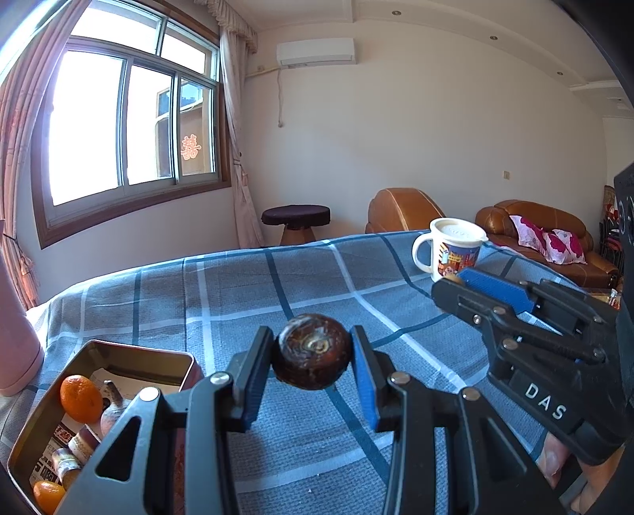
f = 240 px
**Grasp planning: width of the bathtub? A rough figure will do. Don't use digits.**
not in view

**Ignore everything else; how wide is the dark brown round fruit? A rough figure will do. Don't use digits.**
four centimetres

